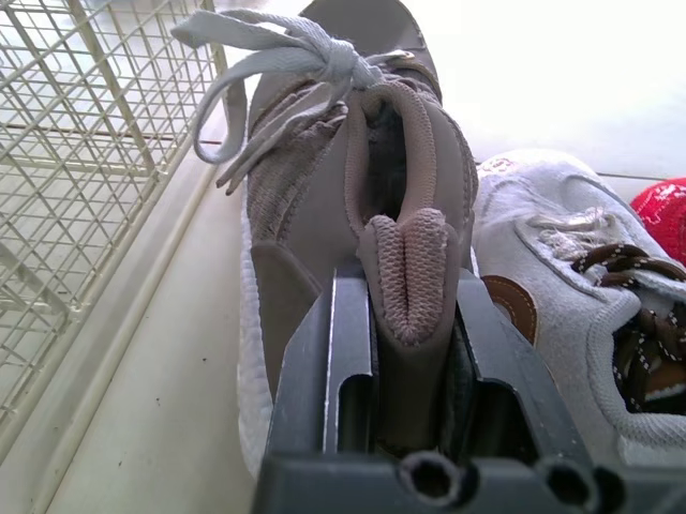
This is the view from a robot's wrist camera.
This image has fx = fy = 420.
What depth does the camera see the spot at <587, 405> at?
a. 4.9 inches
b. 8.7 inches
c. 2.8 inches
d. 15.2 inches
a. 4.9 inches
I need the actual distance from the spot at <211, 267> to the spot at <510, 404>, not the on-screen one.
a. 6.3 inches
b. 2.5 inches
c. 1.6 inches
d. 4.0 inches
a. 6.3 inches
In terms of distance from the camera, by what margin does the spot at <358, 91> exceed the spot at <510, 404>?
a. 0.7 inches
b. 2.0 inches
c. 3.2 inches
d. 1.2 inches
b. 2.0 inches
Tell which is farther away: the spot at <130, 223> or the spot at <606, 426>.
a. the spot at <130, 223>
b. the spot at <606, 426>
a. the spot at <130, 223>
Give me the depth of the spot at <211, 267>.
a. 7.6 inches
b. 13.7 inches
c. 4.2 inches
a. 7.6 inches
